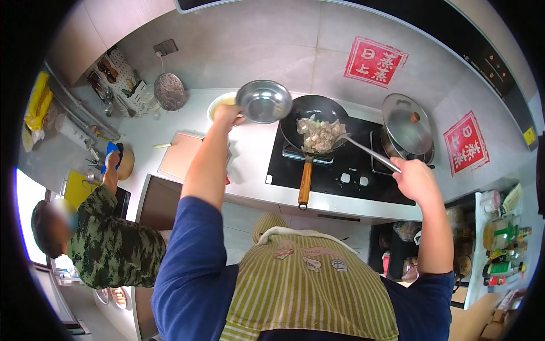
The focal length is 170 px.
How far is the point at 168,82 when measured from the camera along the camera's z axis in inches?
30.31

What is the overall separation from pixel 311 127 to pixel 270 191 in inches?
12.87

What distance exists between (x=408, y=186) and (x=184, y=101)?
1.16 m

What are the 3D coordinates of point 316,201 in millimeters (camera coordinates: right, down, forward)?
(232, 176, 1185)

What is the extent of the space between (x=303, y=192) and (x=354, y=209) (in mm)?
698

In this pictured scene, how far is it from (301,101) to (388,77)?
1.468ft

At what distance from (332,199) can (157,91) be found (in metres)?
1.40

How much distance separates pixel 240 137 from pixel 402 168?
726mm

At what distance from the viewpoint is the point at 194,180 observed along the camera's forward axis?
1.084 ft

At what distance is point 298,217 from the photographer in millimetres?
1457

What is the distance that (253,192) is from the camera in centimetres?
74.1

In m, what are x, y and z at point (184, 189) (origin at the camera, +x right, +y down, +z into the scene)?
(-0.205, 0.030, 0.320)

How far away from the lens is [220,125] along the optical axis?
400mm

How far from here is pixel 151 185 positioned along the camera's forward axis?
824 millimetres

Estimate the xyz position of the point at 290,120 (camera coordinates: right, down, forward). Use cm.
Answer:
(3.0, -24.1, 73.2)

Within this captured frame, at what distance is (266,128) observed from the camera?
0.84 meters

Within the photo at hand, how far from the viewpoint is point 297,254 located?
29.6 centimetres

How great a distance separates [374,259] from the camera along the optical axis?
1.19 metres
